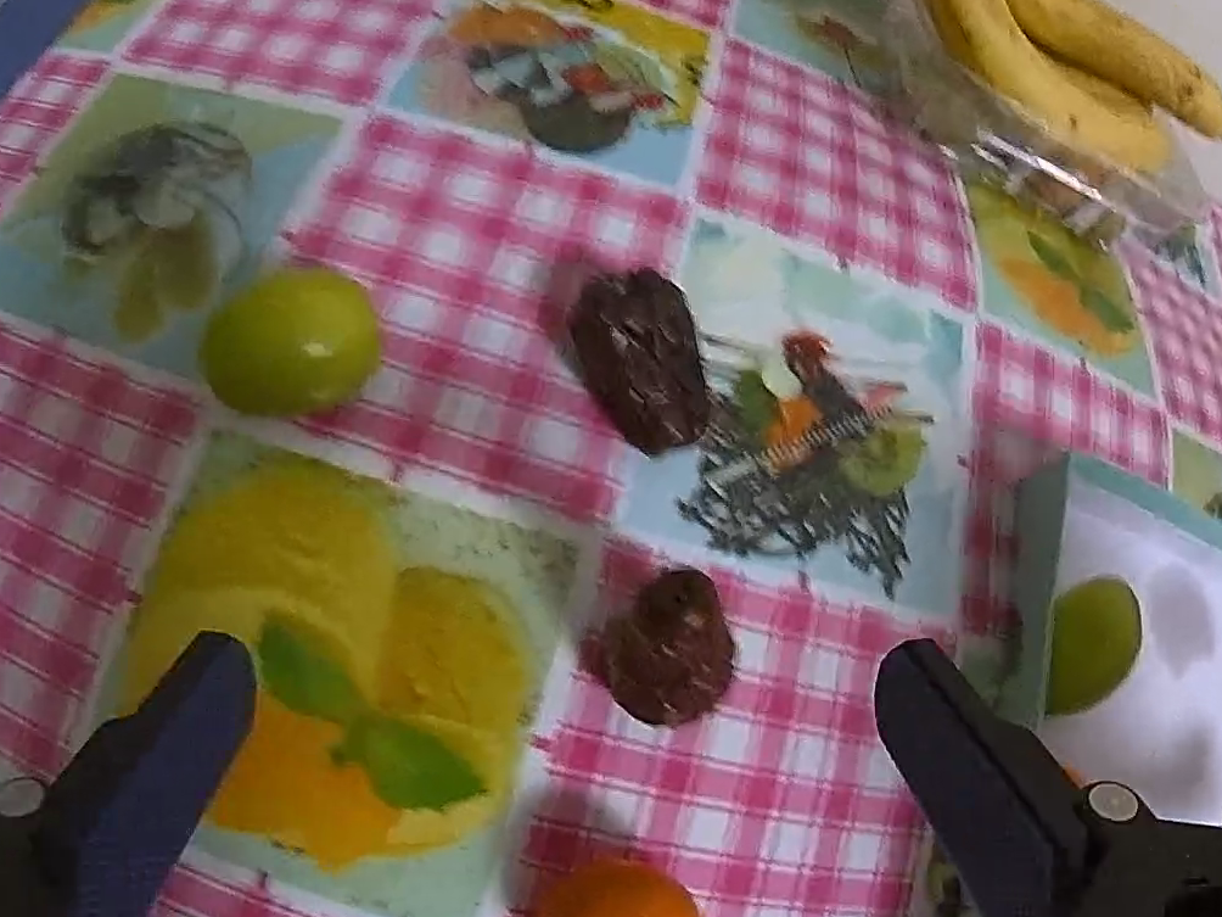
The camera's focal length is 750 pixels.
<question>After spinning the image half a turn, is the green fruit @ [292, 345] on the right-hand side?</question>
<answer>Yes</answer>
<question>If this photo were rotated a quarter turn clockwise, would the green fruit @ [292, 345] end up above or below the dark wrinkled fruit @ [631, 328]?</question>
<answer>Above</answer>
